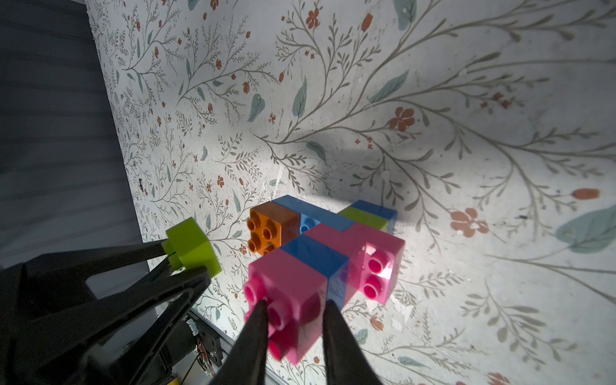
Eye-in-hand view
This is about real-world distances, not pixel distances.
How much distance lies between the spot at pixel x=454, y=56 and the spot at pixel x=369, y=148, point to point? 7.1 cm
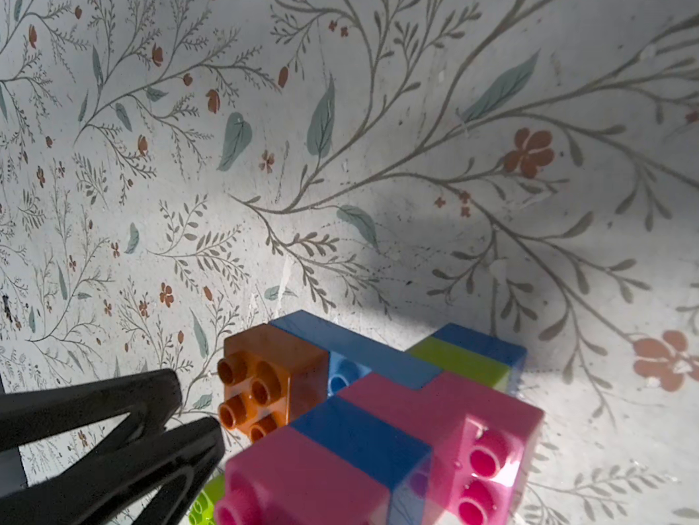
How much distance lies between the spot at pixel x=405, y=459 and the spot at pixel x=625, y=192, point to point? 10.4 cm
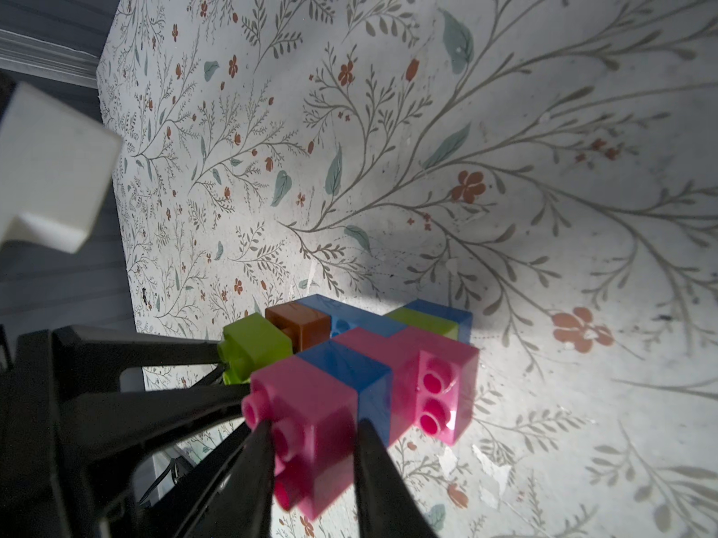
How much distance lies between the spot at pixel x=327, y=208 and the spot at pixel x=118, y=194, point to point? 57.0 cm
